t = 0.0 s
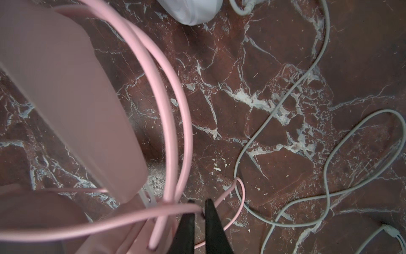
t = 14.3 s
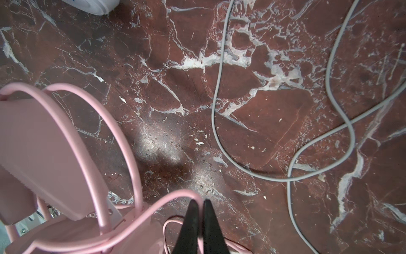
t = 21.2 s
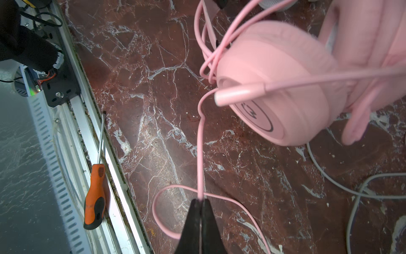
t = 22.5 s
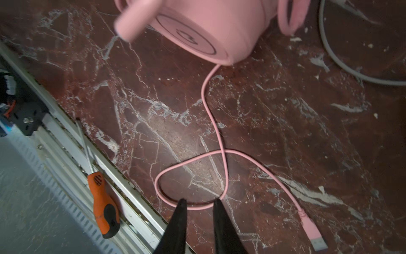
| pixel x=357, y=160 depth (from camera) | 17 centimetres. |
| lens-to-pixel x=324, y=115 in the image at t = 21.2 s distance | 9 centimetres. |
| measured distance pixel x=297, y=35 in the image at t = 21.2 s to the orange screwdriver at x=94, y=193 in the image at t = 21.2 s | 34 centimetres. |
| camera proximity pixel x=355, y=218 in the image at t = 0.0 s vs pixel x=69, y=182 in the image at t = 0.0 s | Pixel x=69, y=182 in the image at t = 0.0 s. |
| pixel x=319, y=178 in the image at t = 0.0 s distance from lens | 24 centimetres. |
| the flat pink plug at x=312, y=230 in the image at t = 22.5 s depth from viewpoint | 19 centimetres. |
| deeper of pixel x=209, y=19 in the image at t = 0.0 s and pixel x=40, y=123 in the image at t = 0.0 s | Pixel x=40, y=123 in the image at t = 0.0 s. |
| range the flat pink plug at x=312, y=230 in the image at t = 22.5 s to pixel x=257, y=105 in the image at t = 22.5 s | 17 centimetres. |
